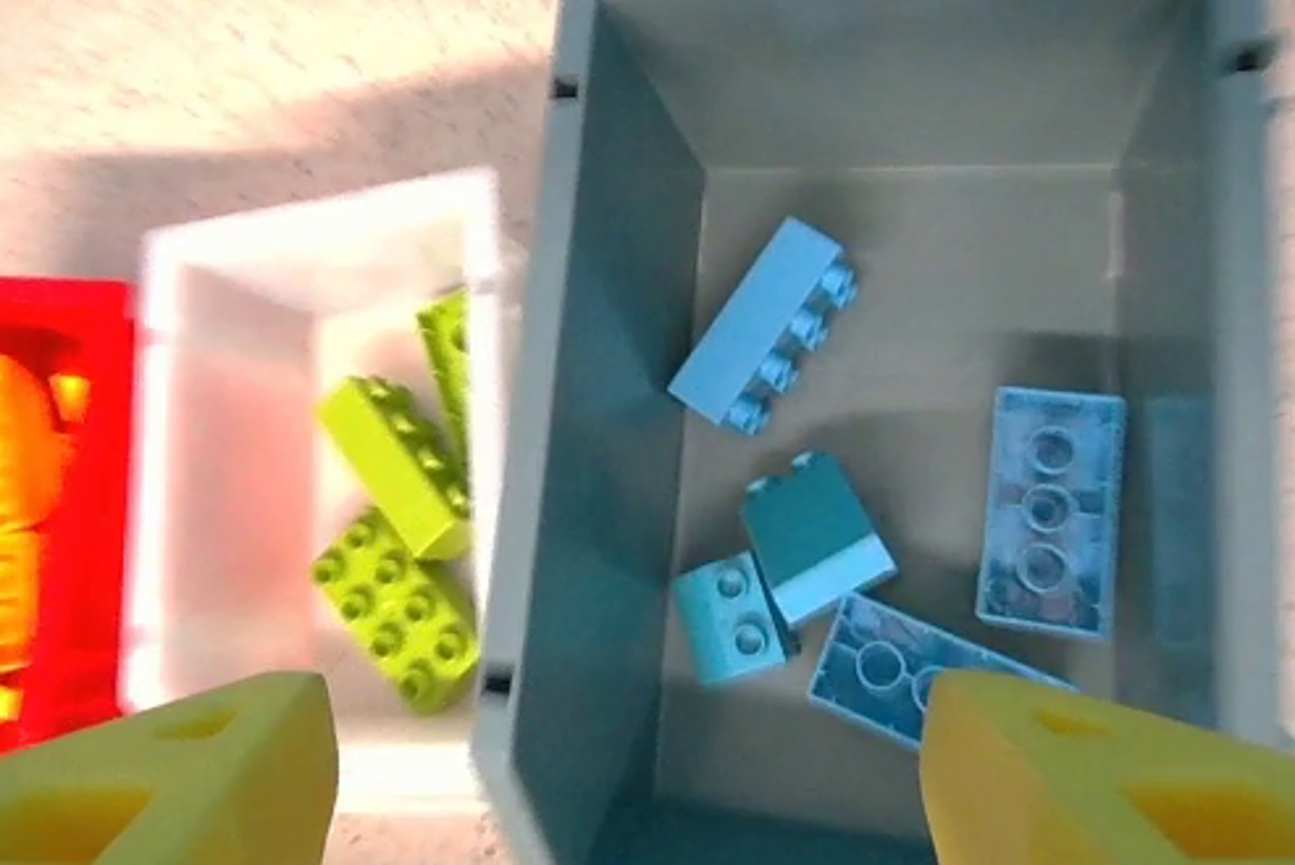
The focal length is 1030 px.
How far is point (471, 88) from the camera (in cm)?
39.3
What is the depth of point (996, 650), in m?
0.292
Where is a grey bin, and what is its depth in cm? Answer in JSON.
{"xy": [592, 435], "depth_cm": 25.3}
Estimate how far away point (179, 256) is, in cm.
31.9
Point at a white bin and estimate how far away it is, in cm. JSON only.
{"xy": [198, 485], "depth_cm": 31.6}
